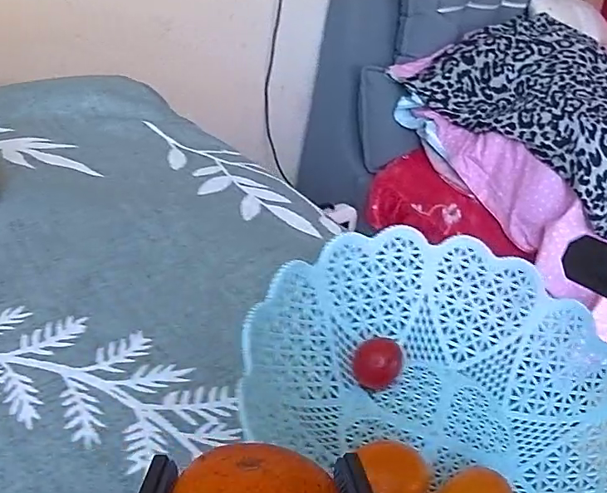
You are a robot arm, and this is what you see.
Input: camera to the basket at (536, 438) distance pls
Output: It's 10.2 inches away.
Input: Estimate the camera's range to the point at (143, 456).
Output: The camera is 8.6 inches from the point at (143, 456).
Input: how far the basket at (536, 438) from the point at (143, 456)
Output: Somewhere around 8.6 inches.
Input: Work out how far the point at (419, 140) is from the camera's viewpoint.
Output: 59.9 inches.
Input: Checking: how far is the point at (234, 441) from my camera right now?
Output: Roughly 9.4 inches.
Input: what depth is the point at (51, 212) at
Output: Its depth is about 14.0 inches.
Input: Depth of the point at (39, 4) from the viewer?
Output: Roughly 37.4 inches from the viewpoint.
